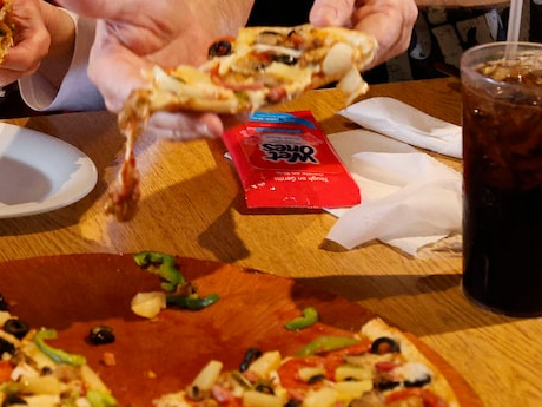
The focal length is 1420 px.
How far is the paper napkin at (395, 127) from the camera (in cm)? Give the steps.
Opposite edges: (341, 111), (462, 154)
Real size ≈ 15.1 cm
Apparent size = √((462 − 341)² + (154 − 111)²) = 128 px
Distance from the camera = focal length × real size ÷ apparent size = 1420 × 15.1 ÷ 128 = 167.5 cm
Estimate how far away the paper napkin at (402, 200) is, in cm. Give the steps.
Opposite edges: (333, 213), (461, 212)
Real size ≈ 13.4 cm
Apparent size = √((461 − 333)² + (213 − 212)²) = 128 px
Distance from the camera = focal length × real size ÷ apparent size = 1420 × 13.4 ÷ 128 = 148.7 cm
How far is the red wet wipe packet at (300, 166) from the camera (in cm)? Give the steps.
Opposite edges: (223, 134), (359, 204)
Real size ≈ 17.0 cm
Apparent size = √((359 − 223)² + (204 − 134)²) = 153 px
Distance from the camera = focal length × real size ÷ apparent size = 1420 × 17.0 ÷ 153 = 157.8 cm
